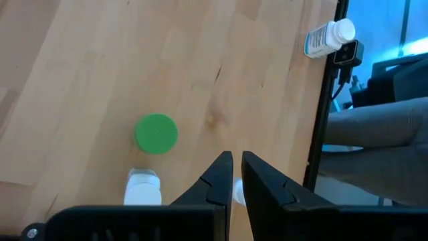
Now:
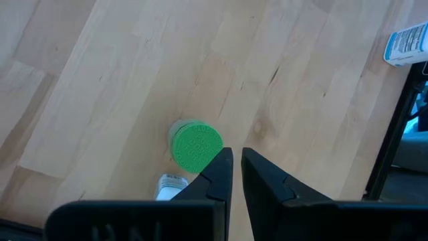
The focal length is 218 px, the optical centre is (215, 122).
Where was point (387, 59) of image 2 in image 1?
[307, 54]
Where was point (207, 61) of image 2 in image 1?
[159, 68]
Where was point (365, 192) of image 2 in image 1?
[308, 163]
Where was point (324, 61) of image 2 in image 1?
[258, 59]
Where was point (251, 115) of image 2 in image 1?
[202, 109]
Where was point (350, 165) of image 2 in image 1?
[292, 141]
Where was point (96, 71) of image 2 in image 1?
[58, 84]
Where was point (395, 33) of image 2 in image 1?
[309, 33]
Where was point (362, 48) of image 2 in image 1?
[287, 46]
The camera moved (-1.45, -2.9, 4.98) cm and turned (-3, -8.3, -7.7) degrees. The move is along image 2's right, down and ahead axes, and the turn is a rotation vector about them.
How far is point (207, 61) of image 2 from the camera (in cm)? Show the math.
In image 1: (159, 68)
Lens distortion: small
With the camera's turn undone = (159, 68) rotated by (3, 8.3, 7.7) degrees = (199, 52)
Disparity in y = 52 - 61 = -9 px, too small to triangulate
Depth by eye ~ 28.2 cm
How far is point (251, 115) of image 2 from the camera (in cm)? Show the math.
In image 1: (202, 109)
Lens distortion: small
With the camera's turn undone = (202, 109) rotated by (3, 8.3, 7.7) degrees = (236, 98)
Disparity in y = 98 - 115 = -17 px
Pixels from centre = 98 - 122 = -24 px
Depth = (focal length * move down - pixels from centre * move ahead) / disparity = (218 * (-2.9) - (-24) * 4.98) / (-17) = (-632.2 - (-119.52)) / (-17) = -512.68 / (-17) = 30.2 cm
